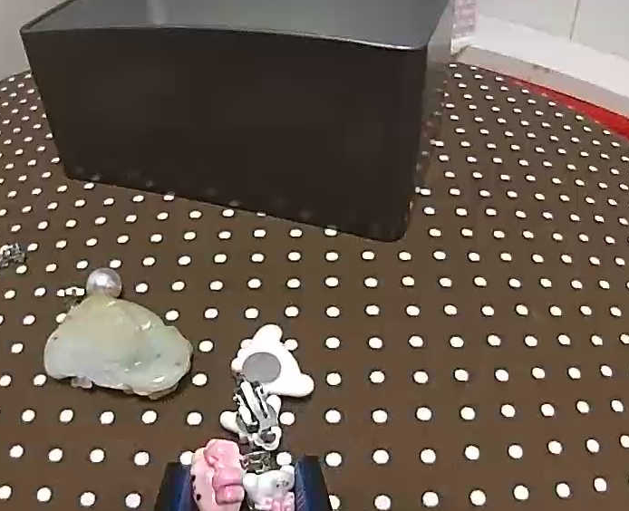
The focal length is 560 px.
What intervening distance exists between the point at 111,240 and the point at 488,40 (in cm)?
123.8

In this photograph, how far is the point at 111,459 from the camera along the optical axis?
128 mm

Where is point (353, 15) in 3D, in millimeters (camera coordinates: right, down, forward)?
(19, -106, 231)

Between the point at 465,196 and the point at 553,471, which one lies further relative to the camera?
the point at 465,196

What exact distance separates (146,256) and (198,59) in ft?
0.223

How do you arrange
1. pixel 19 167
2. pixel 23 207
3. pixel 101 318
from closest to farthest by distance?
pixel 101 318 < pixel 23 207 < pixel 19 167

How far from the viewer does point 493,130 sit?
0.822ft

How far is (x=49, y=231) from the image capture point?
19.5 centimetres

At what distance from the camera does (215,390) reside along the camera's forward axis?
14.5 cm

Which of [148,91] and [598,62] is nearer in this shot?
[148,91]

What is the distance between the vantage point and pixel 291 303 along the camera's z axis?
169 millimetres

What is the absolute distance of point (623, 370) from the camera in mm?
153

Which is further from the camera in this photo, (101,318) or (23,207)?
(23,207)

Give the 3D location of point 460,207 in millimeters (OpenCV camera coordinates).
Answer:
(55, -19, 206)

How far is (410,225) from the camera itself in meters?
0.197

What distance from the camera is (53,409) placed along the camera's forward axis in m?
0.138

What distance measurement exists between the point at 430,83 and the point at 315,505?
126 millimetres

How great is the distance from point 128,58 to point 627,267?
0.620 feet

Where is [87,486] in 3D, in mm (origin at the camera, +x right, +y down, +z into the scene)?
(-56, 56, 122)

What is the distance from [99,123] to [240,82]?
6.4cm

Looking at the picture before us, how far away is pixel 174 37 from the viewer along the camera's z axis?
161 mm

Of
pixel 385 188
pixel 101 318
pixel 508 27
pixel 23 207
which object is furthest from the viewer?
pixel 508 27

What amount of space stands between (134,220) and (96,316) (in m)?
0.056
